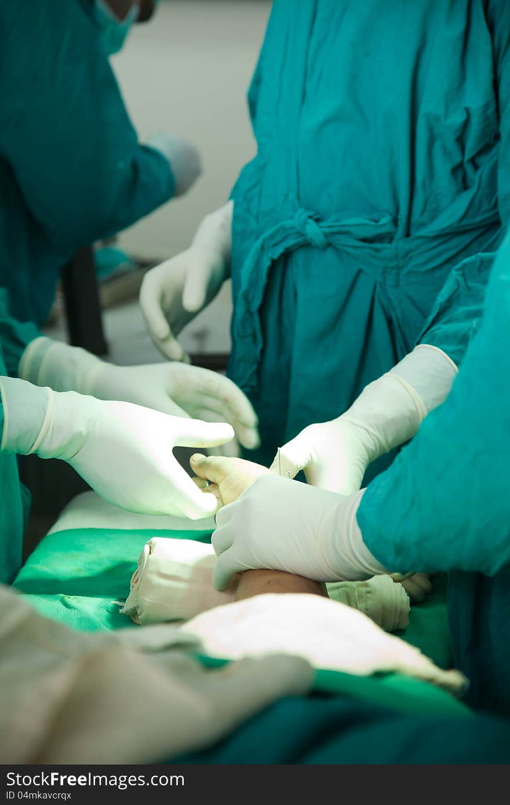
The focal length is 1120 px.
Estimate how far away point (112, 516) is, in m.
1.18
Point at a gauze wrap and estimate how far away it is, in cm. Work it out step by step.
Location: (194, 590)
Opposite edges: (131, 580), (407, 602)
Size in pixels = √((407 - 131)² + (602 - 580)²) = 277 px
Real size ≈ 24.2 cm
Distance = focal length × real size / size in pixels = 1120 × 24.2 / 277 = 97.8 cm
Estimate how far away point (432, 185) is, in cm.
114.8
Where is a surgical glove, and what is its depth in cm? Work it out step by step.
Location: (142, 385)
Opposite edges: (22, 357), (255, 413)
Size in pixels = √((255 - 22)² + (413 - 357)²) = 240 px
Real size ≈ 24.9 cm
Distance = focal length × real size / size in pixels = 1120 × 24.9 / 240 = 116.2 cm
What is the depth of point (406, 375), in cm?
110.3
